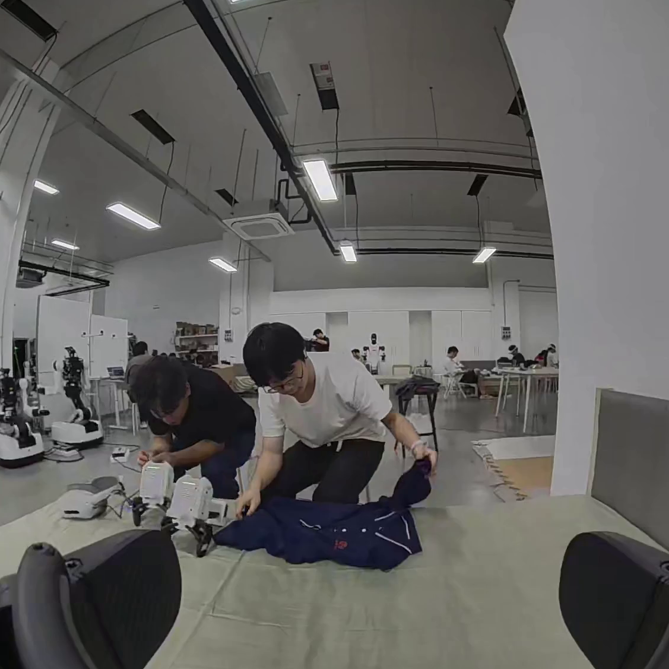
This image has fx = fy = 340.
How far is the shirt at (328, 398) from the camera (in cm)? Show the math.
Real size ≈ 48.5 cm
Edges: (259, 404), (386, 394)
Size in the image = √((386 − 259)² + (404 − 394)²) = 127 px
Distance from the camera = focal length × real size ÷ size in the image = 340 × 48.5 ÷ 127 = 129.8 cm
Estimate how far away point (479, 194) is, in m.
7.754
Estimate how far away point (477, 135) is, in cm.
525.7
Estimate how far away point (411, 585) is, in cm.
63.4
